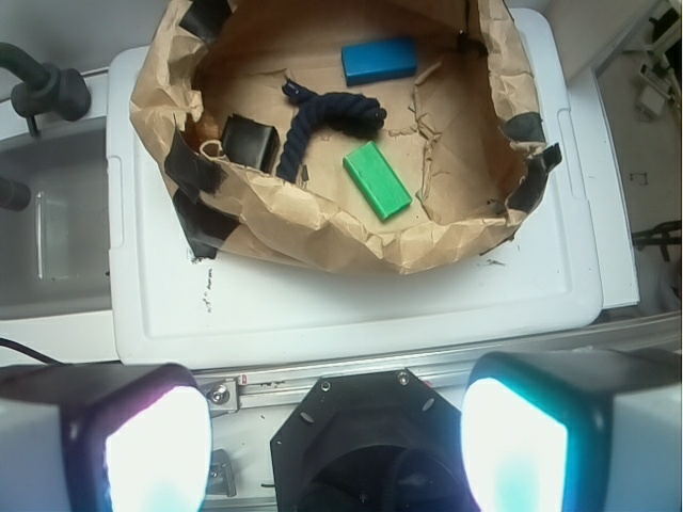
### Please tell me the depth of the spot at (279, 389) as seen from the camera. Give it in cm.
The camera sees the spot at (279, 389) at a depth of 28.8 cm.

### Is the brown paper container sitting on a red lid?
No, the lid is white.

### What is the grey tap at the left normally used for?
It is used to run water into the sink.

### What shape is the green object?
A rectangular block.

